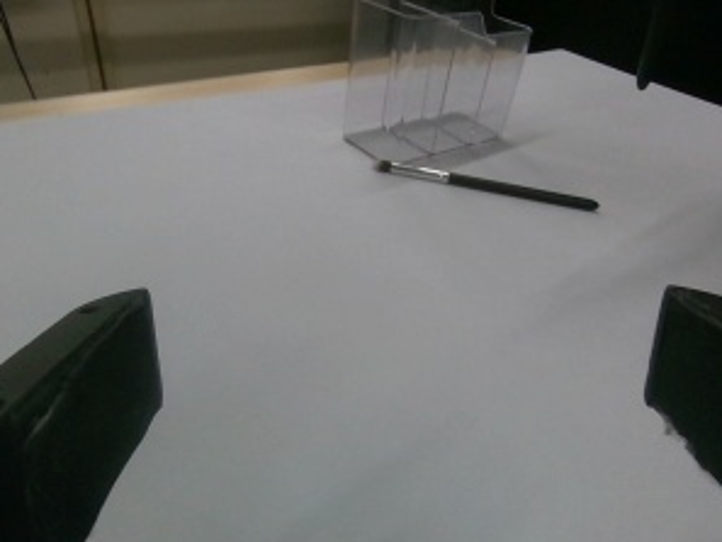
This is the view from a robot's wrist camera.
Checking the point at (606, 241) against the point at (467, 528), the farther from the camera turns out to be the point at (606, 241).
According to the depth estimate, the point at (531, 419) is 21.2 cm from the camera.
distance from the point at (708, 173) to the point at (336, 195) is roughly 30.8 cm
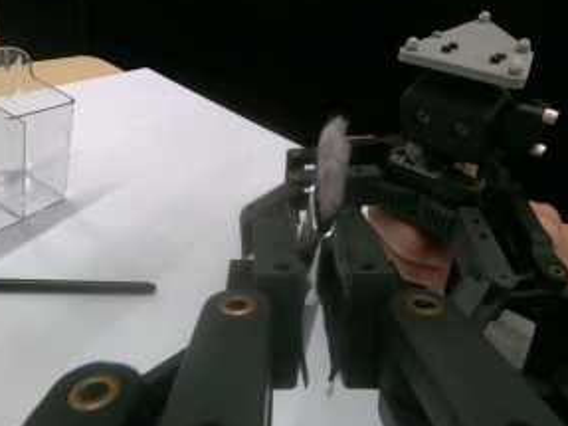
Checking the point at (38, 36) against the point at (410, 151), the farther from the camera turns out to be the point at (38, 36).
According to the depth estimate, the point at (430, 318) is 6.9 cm from the camera.
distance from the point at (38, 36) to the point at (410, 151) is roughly 129.4 cm
